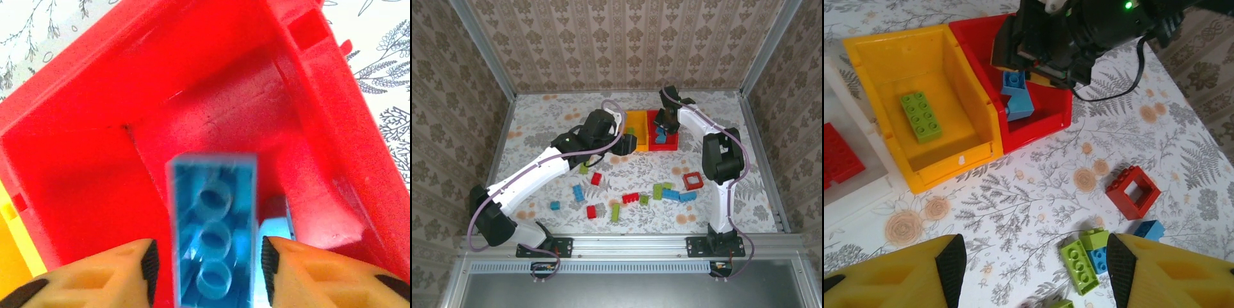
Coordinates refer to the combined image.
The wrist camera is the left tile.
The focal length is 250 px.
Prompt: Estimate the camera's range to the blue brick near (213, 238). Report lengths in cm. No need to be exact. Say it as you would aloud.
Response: Nine centimetres.

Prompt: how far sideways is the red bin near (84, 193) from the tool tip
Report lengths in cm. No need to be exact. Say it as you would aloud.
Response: Six centimetres left.

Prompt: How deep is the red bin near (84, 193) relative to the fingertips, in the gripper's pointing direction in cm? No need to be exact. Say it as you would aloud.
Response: Three centimetres.

